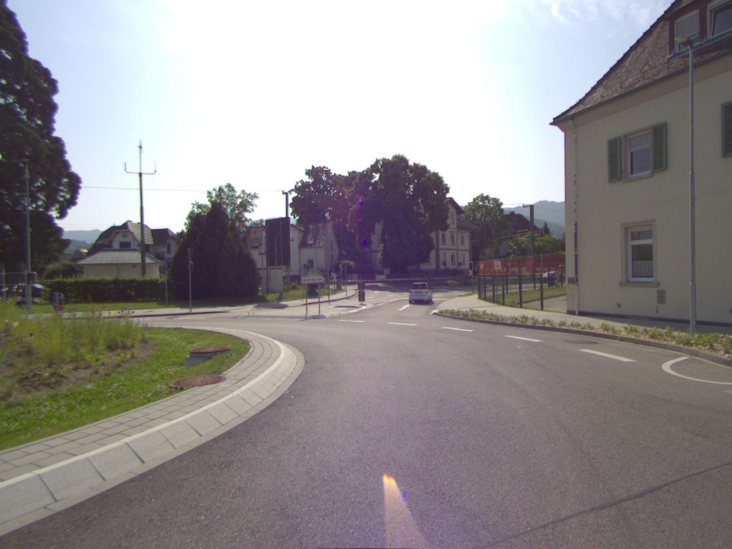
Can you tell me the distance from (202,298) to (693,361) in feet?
99.6

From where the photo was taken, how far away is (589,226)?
19.7 m

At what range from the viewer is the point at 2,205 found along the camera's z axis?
30.9m

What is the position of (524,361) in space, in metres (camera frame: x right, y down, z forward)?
(2.85, 1.51, 8.10)

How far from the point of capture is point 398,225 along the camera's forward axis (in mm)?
66274

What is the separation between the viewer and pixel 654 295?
17088 mm

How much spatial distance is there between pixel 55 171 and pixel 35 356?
33628 millimetres

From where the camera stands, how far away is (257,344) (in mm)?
8961

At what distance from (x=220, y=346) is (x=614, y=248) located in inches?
655

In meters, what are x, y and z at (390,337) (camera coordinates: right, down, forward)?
(0.60, 1.50, 11.06)

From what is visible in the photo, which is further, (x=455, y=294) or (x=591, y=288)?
(x=455, y=294)

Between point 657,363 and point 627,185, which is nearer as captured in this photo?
point 657,363

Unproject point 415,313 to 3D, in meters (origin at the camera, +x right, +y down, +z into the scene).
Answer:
(2.25, 1.70, 20.41)

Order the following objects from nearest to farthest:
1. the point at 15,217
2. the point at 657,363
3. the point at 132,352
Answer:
1. the point at 657,363
2. the point at 132,352
3. the point at 15,217

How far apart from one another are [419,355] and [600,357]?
345 centimetres

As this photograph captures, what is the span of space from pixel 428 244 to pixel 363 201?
11632mm

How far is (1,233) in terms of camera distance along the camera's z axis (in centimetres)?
3160

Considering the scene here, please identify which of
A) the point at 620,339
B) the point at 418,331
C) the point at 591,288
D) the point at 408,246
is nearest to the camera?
the point at 620,339

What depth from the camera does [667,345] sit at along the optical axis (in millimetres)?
10009

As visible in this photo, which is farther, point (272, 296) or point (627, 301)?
point (272, 296)

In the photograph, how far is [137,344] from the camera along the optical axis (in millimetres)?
9686

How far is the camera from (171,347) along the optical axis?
969cm

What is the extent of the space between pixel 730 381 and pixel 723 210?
1101 cm
